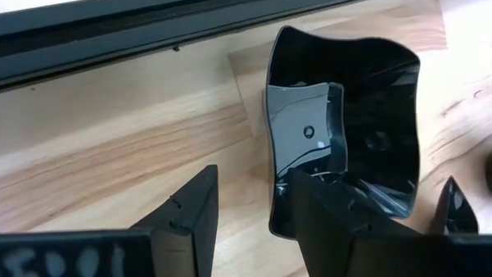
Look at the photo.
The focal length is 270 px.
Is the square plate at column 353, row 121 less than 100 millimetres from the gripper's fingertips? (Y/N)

Y

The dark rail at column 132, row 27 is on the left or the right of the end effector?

Left

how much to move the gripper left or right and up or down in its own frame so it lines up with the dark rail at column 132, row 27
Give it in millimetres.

Left: 49 millimetres, up: 58 millimetres

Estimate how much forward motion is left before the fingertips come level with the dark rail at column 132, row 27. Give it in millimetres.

Approx. 14 millimetres

